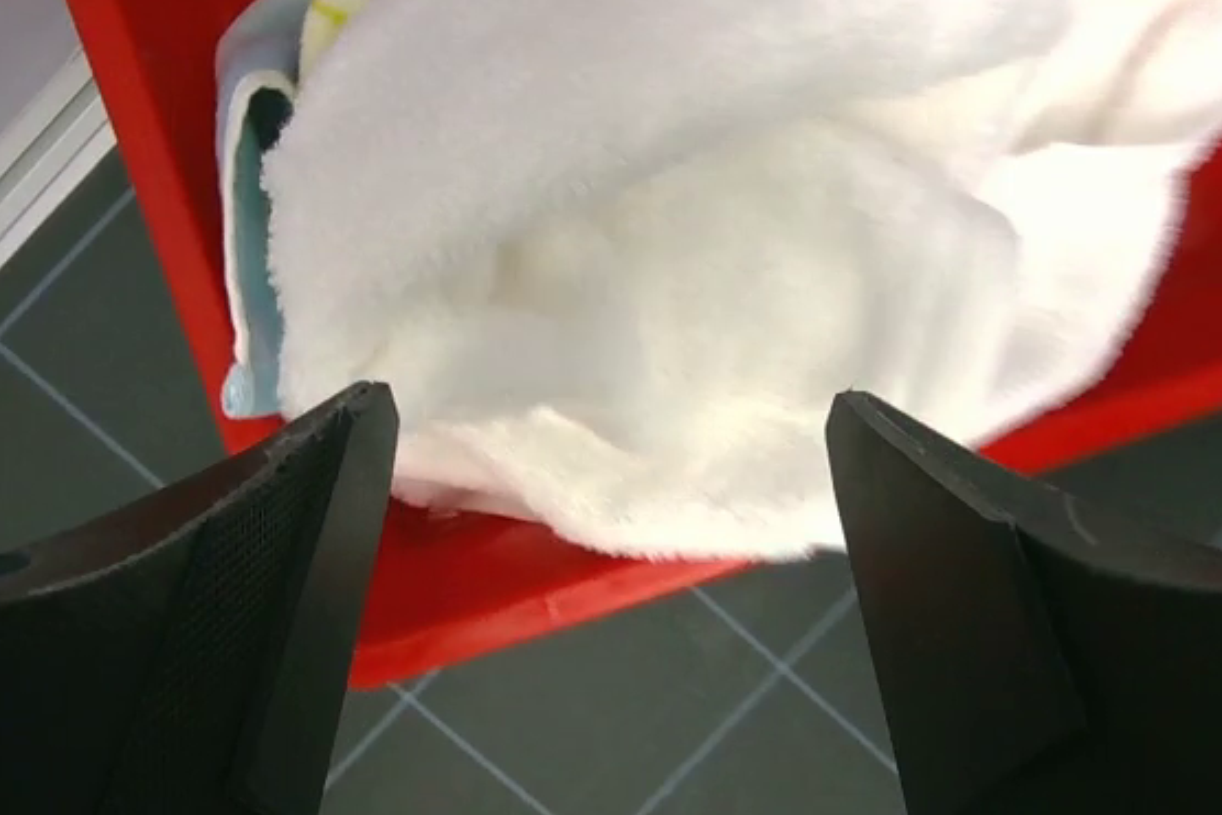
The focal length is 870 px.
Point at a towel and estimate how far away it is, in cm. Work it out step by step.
Pixel: (739, 216)
Edges: (264, 168), (1190, 168)
Apparent span = 1190 − 264 = 926 px
Real span ≈ 25.6 cm
Distance from the camera = focal length × real span ÷ apparent span = 870 × 25.6 ÷ 926 = 24.1 cm
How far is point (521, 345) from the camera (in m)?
0.219
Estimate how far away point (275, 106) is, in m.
0.257
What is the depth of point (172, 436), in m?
0.327
